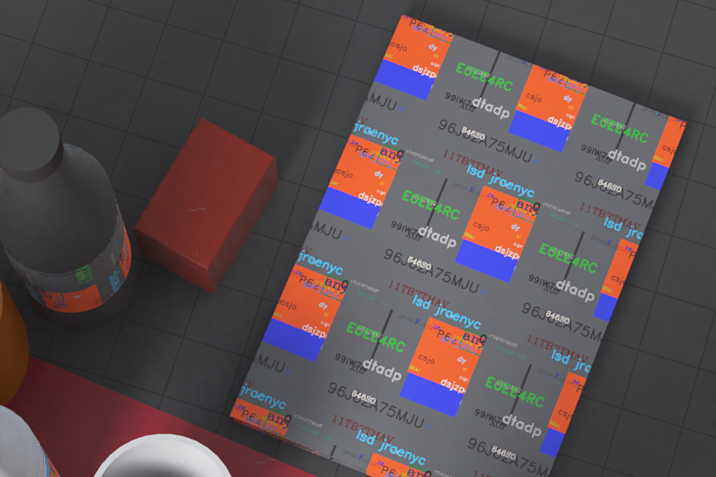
### Need depth of the point at <7, 74> from the camera. (Unit: meters) Digits only.
1.34

### Need depth of the book at <459, 266> from the camera. (Unit: meters) Digits only.
1.30

### Need depth of the block at <206, 205> from the camera. (Unit: meters) Digits only.
1.26

